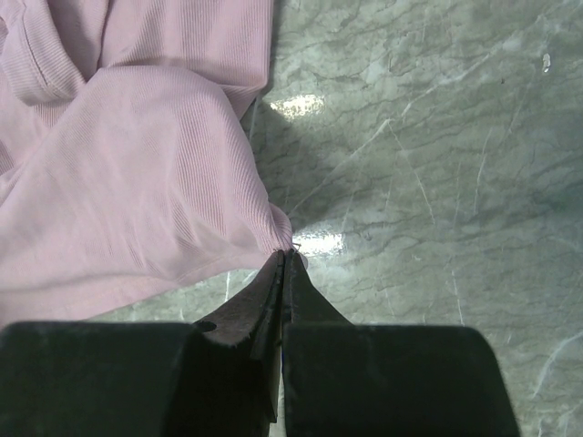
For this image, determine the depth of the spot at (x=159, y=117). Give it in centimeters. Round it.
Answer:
21 cm
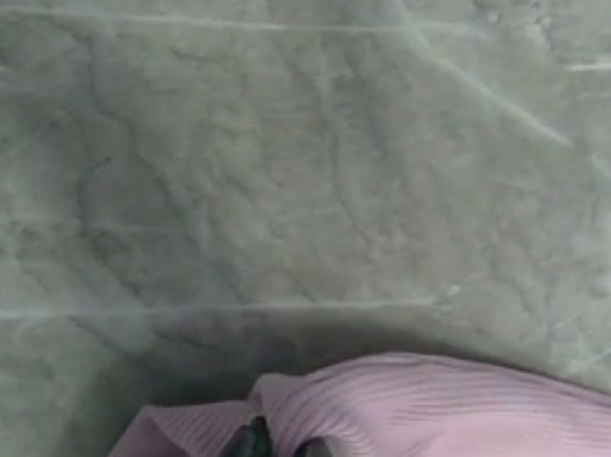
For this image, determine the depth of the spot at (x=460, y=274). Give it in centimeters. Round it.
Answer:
18 cm
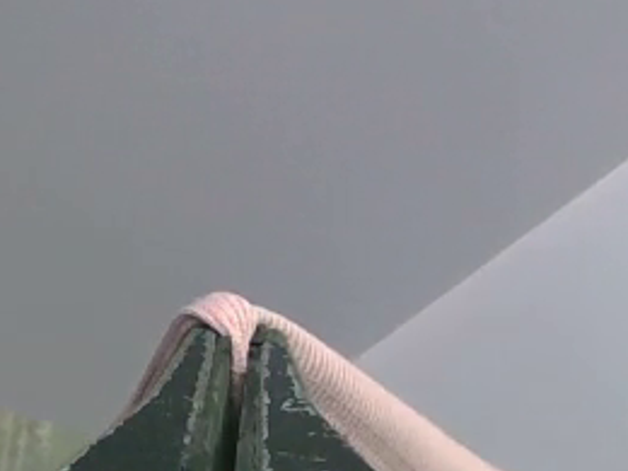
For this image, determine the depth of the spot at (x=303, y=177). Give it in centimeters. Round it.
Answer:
85 cm
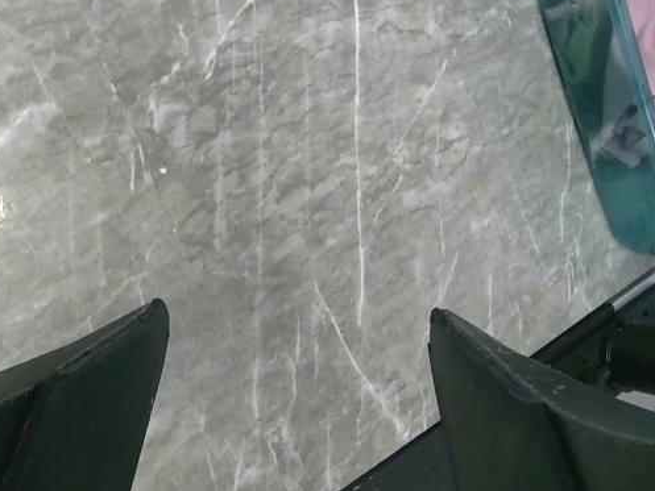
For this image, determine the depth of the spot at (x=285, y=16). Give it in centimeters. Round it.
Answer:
36 cm
